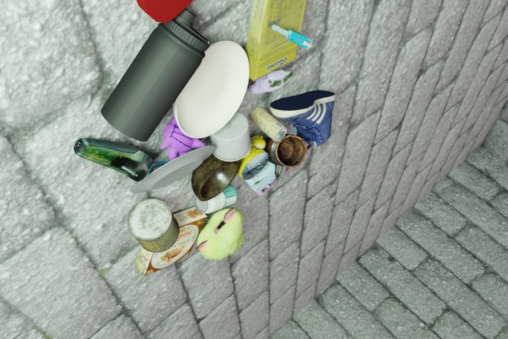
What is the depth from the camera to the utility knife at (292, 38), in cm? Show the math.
Opposite edges: (271, 26), (312, 46)
Real size parallel to the image plane ≈ 8.2 cm
Apparent size = √((312 − 271)² + (46 − 26)²) = 46 px
Focal length ≈ 520 px
Depth = focal length × real size ÷ apparent size = 520 × 8.2 ÷ 46 = 92.7 cm
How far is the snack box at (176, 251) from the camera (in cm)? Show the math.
Opposite edges: (202, 213), (142, 274)
Real size parallel to the image plane ≈ 19.9 cm
Apparent size = √((202 − 142)² + (274 − 213)²) = 86 px
Depth = focal length × real size ÷ apparent size = 520 × 19.9 ÷ 86 = 120.3 cm
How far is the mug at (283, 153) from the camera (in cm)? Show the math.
Opposite edges: (265, 149), (307, 149)
Real size parallel to the image plane ≈ 9.9 cm
Apparent size = 307 − 265 = 42 px
Depth = focal length × real size ÷ apparent size = 520 × 9.9 ÷ 42 = 122.6 cm
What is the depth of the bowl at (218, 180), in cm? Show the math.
Opposite edges: (198, 199), (238, 160)
Real size parallel to the image plane ≈ 11.8 cm
Apparent size = √((238 − 198)² + (199 − 160)²) = 56 px
Depth = focal length × real size ÷ apparent size = 520 × 11.8 ÷ 56 = 109.6 cm
